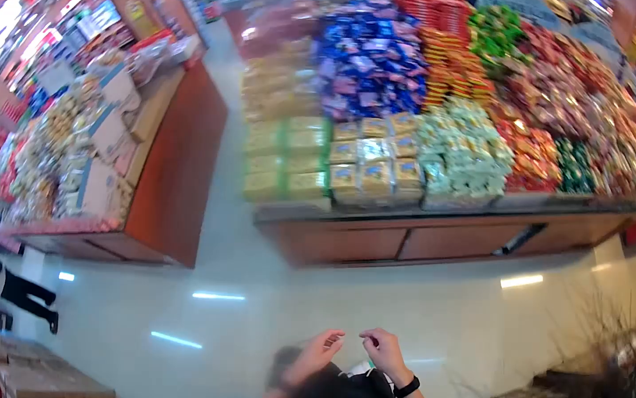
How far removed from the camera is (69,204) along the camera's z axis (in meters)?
0.94

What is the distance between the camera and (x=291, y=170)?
2.659 ft

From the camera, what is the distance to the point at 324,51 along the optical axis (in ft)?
2.62

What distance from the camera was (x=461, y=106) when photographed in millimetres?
760

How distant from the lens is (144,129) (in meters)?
1.30

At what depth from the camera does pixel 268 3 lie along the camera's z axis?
0.91 meters

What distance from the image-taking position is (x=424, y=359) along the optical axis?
1.68 metres

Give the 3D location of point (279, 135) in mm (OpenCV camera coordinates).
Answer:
(-116, -197, 824)

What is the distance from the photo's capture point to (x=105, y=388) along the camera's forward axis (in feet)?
4.30

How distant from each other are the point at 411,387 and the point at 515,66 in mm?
1155

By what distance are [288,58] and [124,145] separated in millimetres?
951

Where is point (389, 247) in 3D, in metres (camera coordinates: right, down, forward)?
(0.342, 0.227, 1.258)

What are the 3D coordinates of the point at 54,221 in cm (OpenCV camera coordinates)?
(-155.3, 8.2, 104.7)

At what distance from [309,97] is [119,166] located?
1003mm

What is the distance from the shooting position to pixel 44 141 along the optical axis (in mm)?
878
